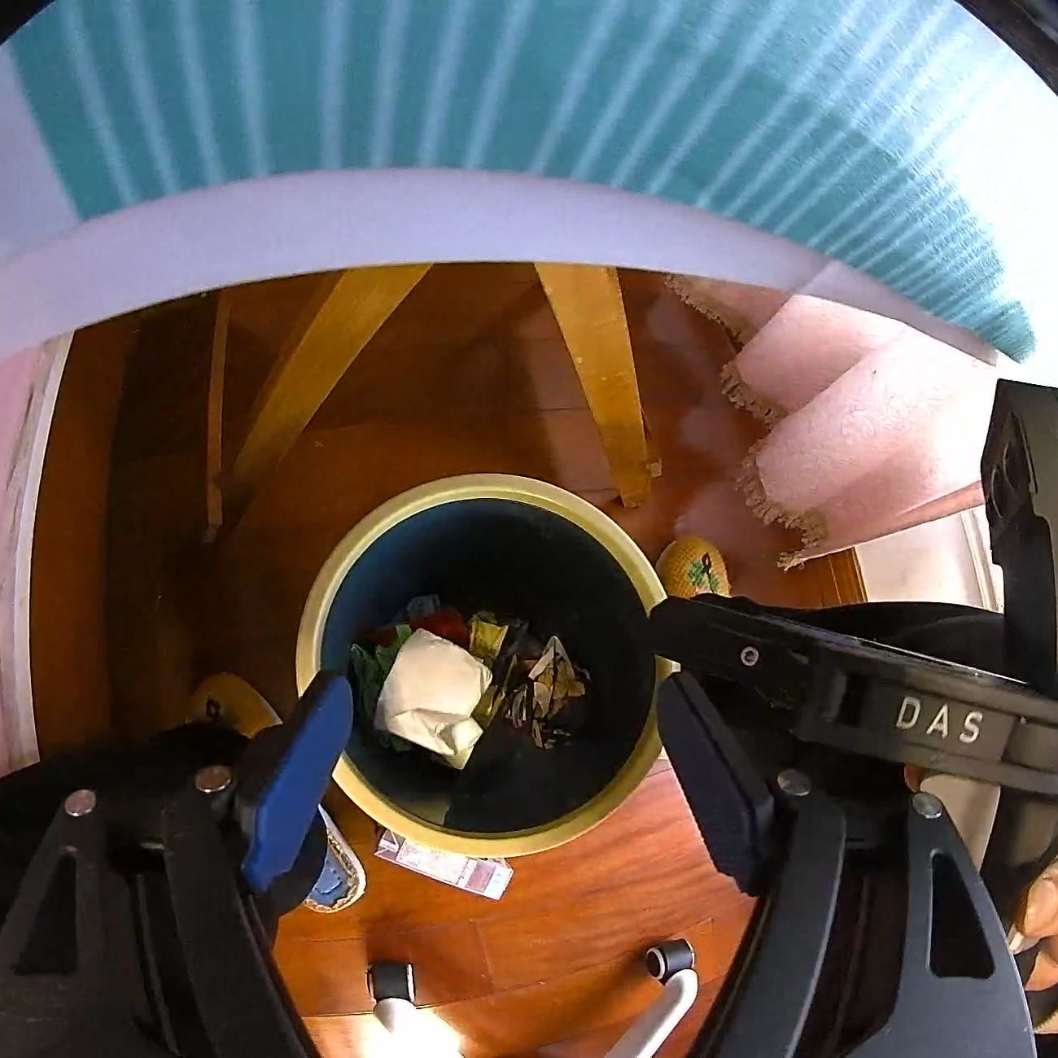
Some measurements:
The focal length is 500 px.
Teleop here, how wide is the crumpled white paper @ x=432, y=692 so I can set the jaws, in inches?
Roughly 2.8in.
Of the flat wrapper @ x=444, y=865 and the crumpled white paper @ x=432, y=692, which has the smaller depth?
the crumpled white paper
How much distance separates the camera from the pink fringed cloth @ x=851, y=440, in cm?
Around 39.6cm.
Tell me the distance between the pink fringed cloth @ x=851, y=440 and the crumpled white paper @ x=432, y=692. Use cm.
I'd say 45.2cm.
